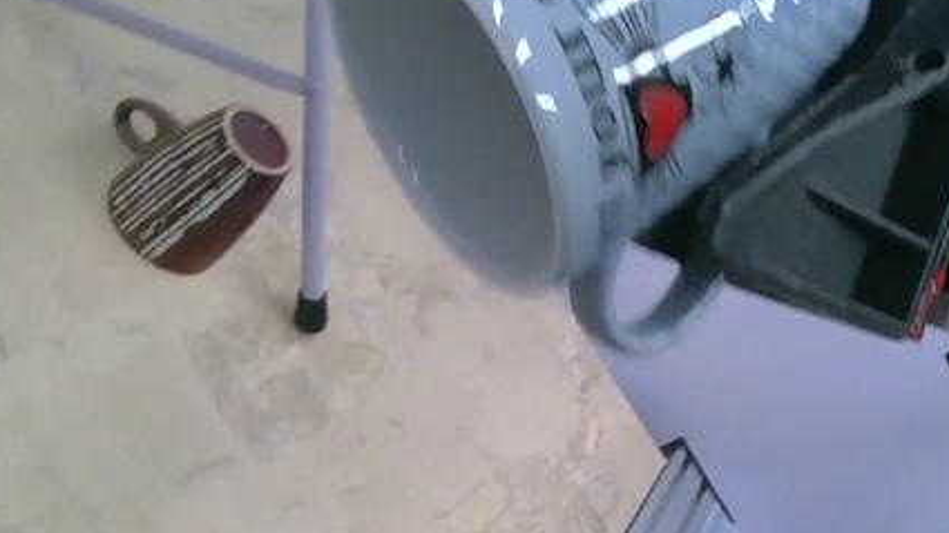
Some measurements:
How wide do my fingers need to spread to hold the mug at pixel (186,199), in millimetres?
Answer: Probably around 87 mm.
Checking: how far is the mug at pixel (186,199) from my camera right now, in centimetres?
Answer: Looks like 48.7 cm.
